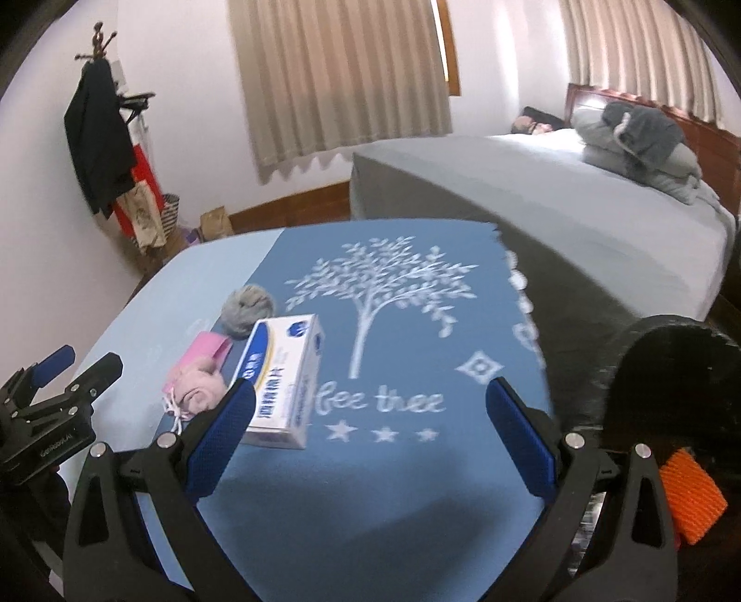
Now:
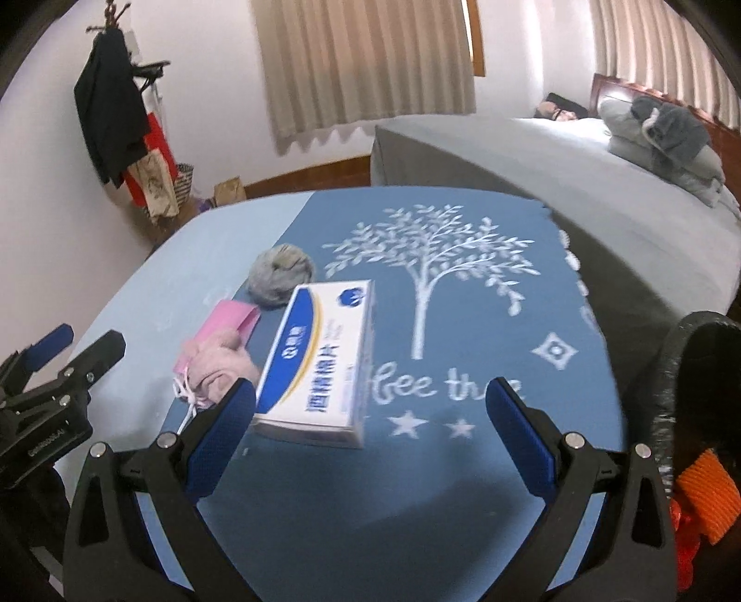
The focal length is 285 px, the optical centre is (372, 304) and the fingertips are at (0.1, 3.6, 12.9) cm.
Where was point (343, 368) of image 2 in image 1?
[285, 385]
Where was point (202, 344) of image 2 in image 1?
[185, 368]
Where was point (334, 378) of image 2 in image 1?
[278, 393]
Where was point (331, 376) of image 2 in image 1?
[276, 391]
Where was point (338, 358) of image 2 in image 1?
[282, 378]
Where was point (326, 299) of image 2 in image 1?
[278, 331]
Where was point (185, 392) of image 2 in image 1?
[172, 407]
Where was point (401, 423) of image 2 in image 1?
[336, 430]
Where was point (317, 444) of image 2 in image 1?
[268, 445]
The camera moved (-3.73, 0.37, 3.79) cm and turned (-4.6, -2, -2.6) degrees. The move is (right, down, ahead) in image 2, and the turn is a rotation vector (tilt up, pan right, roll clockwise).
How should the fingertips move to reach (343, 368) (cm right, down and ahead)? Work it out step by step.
Same point in image 1: (285, 385)
Lens distortion: too large to triangulate
Depth by eye ≈ 14.0 cm
Right of the camera = (x - centre x) * depth / focal length = (343 - 372) * 14.0 / 285 = -1.4 cm
Down from the camera = (y - centre y) * depth / focal length = (368 - 304) * 14.0 / 285 = 3.1 cm
From the fingertips = (right, down, depth) - fingertips = (-1.4, 3.1, 14.0) - (0.1, 3.6, 12.9) = (-1.5, -0.5, 1.1) cm
Between the fingers? maybe
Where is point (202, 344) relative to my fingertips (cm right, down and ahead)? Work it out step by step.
Same point in image 1: (185, 368)
Lens distortion: too large to triangulate
Depth by eye ≈ 16.6 cm
Right of the camera ≈ -11.5 cm
Down from the camera ≈ 2.7 cm
From the fingertips = (right, down, depth) - fingertips = (-11.5, 2.7, 16.6) - (0.1, 3.6, 12.9) = (-11.6, -0.9, 3.7) cm
Between the fingers? no
